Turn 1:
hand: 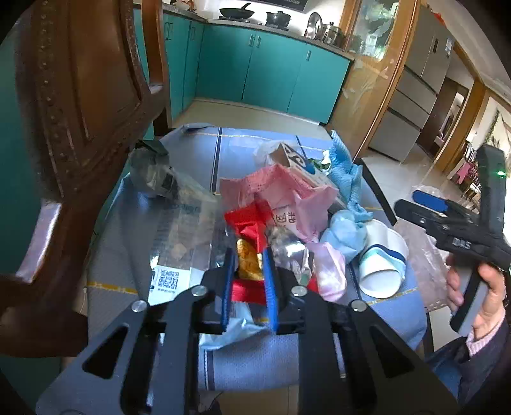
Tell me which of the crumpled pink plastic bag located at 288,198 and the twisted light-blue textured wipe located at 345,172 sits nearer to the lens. crumpled pink plastic bag
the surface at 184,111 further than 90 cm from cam yes
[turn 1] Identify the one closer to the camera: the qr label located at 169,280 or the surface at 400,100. qr label located at 169,280
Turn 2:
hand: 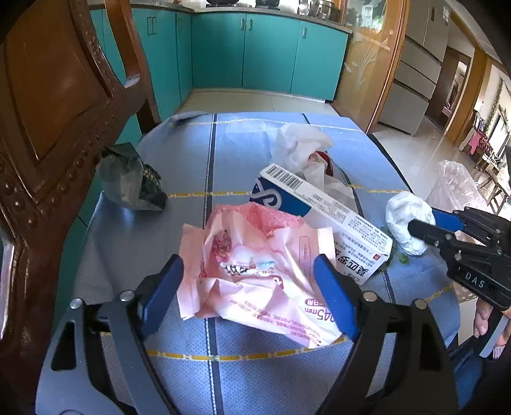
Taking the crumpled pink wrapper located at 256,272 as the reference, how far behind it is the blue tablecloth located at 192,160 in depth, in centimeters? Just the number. 12.8
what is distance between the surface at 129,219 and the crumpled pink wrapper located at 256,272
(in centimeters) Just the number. 14.5
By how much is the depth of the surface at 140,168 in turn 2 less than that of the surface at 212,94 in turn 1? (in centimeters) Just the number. 136.4
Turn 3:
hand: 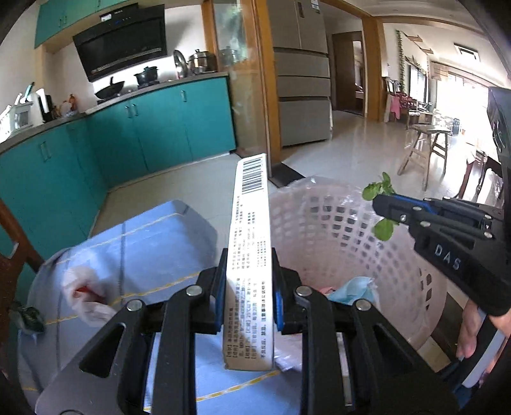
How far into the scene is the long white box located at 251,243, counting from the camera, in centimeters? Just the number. 10.2
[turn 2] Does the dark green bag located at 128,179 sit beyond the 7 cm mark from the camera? yes
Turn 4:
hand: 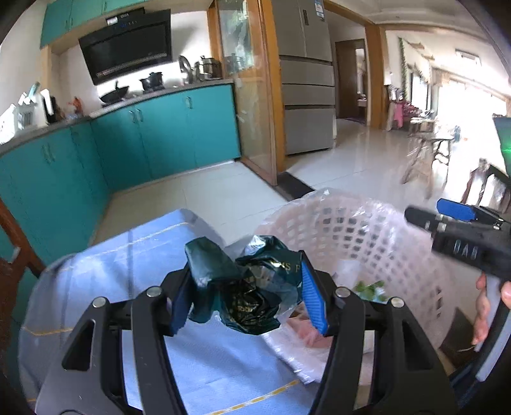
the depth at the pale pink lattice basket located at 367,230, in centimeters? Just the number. 28.0
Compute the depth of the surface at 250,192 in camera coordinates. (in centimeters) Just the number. 129.5
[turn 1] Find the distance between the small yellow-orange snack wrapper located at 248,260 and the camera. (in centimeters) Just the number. 12.9
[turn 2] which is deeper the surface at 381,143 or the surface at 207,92 surface at 207,92
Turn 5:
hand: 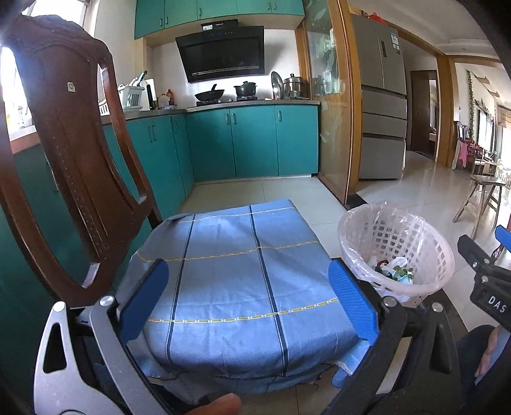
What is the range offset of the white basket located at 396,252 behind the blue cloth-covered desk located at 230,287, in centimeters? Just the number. 8.7
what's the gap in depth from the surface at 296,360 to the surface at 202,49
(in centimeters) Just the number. 128.7
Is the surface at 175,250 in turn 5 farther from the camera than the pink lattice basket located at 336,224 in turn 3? yes
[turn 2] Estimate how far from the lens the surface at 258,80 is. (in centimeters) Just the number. 138.2
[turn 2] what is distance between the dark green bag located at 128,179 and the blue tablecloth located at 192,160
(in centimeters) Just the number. 10.7
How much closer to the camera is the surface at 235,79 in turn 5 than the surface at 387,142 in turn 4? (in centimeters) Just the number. 46.4
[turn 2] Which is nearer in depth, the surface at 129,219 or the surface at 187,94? surface at 129,219
